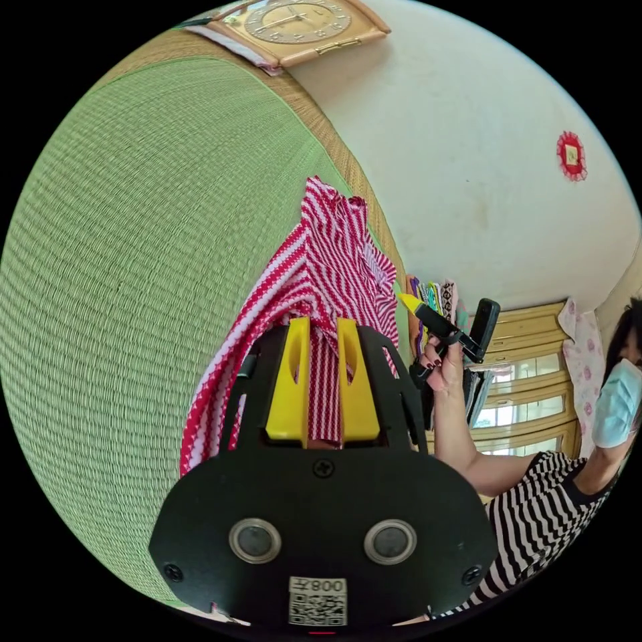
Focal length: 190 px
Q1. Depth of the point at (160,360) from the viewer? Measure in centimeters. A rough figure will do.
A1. 9 centimeters

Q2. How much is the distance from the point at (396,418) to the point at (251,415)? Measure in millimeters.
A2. 57 millimeters

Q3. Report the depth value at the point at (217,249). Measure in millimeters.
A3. 128 millimeters

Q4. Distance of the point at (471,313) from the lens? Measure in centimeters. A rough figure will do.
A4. 137 centimeters

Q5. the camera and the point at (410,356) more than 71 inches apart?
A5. no

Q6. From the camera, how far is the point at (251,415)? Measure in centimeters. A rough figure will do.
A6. 7 centimeters

